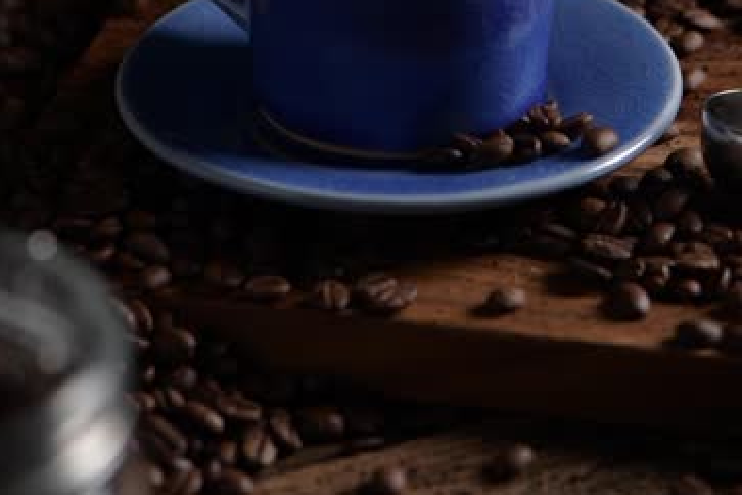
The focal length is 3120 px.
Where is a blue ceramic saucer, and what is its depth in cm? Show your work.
Location: (227, 154)
Edges: (125, 121), (677, 105)
Size in pixels = √((677 − 125)² + (121 − 105)²) = 552 px
Physical size ≈ 12.8 cm
Depth = focal length × physical size / size in pixels = 3120 × 12.8 / 552 = 72.3 cm
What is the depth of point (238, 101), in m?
0.726
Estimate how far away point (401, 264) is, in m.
0.690
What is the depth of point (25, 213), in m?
0.708
